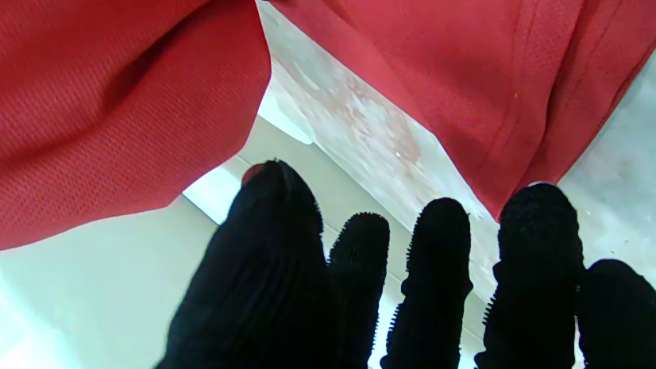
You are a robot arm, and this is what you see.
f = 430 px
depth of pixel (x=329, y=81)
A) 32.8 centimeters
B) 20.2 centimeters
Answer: A) 32.8 centimeters
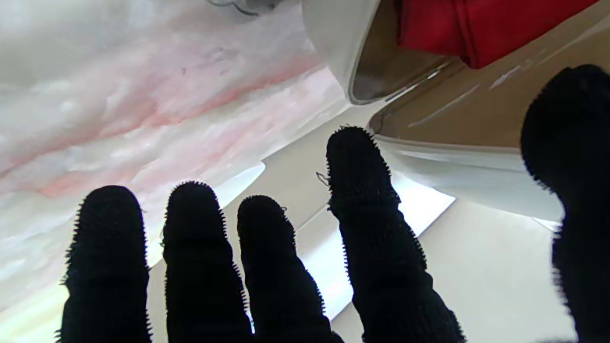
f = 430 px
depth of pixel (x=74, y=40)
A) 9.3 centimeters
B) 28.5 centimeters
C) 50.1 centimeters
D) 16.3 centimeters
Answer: D) 16.3 centimeters
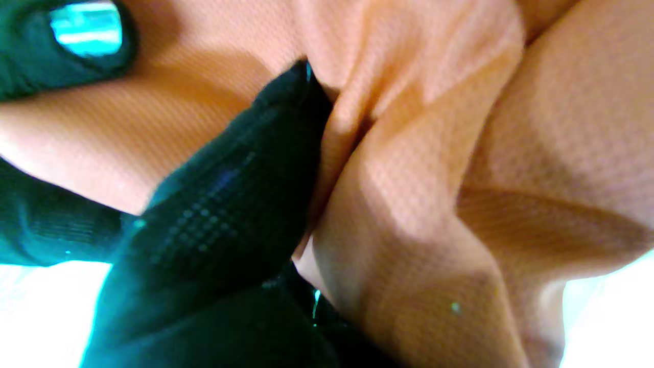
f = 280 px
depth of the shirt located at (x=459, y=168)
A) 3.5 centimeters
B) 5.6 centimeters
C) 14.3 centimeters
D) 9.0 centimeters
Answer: B) 5.6 centimeters
